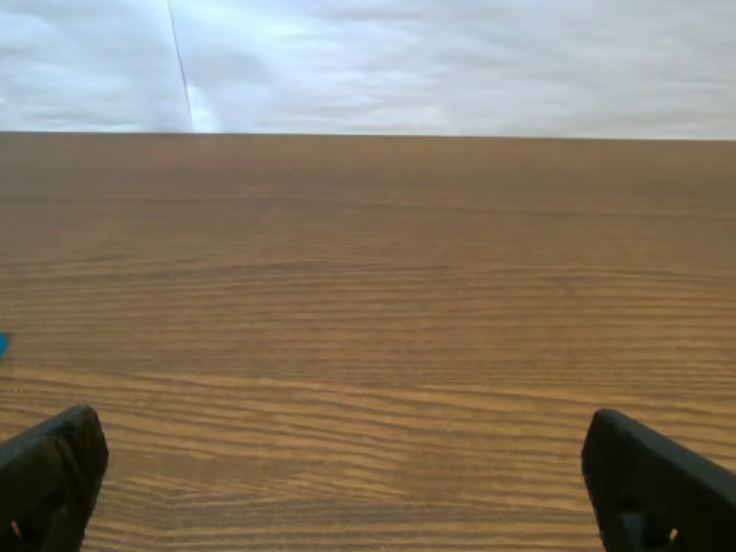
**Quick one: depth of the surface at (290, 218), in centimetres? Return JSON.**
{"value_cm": 45.1}

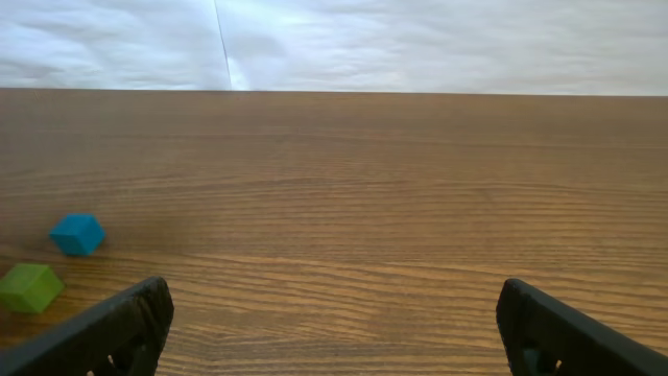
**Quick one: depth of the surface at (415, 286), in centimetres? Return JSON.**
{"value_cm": 28.0}

